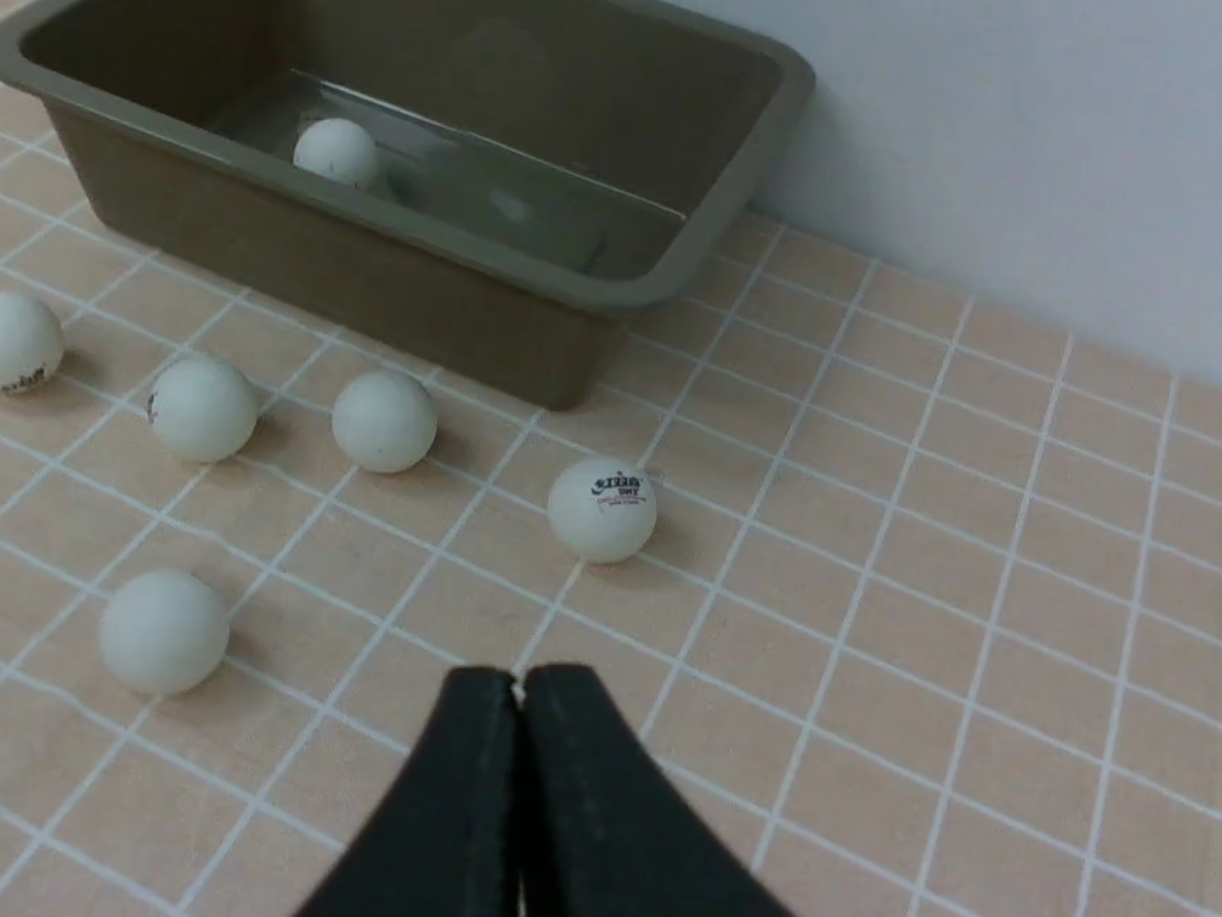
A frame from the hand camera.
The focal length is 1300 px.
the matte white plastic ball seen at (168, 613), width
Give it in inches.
1.6 in
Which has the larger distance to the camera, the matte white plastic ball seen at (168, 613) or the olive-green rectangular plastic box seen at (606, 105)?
The olive-green rectangular plastic box lies farther out.
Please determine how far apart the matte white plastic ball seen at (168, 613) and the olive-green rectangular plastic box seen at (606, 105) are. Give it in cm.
It's about 35.7 cm.
